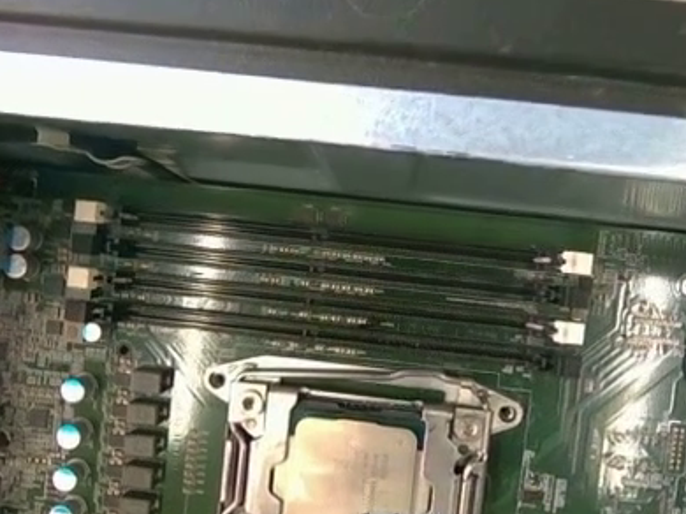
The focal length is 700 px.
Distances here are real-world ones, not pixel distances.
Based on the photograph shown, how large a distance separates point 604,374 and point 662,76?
0.17m

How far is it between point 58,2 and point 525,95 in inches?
2.05

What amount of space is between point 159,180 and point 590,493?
0.17m

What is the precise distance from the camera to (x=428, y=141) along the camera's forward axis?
0.08 m

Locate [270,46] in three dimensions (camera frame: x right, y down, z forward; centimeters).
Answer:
(-0.8, -2.3, 7.7)

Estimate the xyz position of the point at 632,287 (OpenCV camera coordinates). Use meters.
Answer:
(0.093, 0.010, 0.220)

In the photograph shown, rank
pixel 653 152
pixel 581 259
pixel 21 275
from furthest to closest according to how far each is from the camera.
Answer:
pixel 21 275 → pixel 581 259 → pixel 653 152

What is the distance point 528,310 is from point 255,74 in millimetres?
162

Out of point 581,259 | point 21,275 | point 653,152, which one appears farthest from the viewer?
point 21,275

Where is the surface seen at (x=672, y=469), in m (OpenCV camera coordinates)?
(0.107, 0.068, 0.218)

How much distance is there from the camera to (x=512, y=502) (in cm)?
22.2

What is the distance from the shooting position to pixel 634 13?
73 mm

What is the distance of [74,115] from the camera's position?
0.08 metres

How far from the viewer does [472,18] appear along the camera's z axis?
0.245ft

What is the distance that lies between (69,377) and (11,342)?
2.7cm

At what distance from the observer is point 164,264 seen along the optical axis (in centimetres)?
22.9

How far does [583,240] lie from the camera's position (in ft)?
0.72

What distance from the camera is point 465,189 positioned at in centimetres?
19.0

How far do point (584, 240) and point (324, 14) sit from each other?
0.17m

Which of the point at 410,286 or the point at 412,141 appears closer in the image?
the point at 412,141

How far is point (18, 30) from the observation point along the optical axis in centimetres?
7.9

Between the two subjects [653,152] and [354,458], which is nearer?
[653,152]
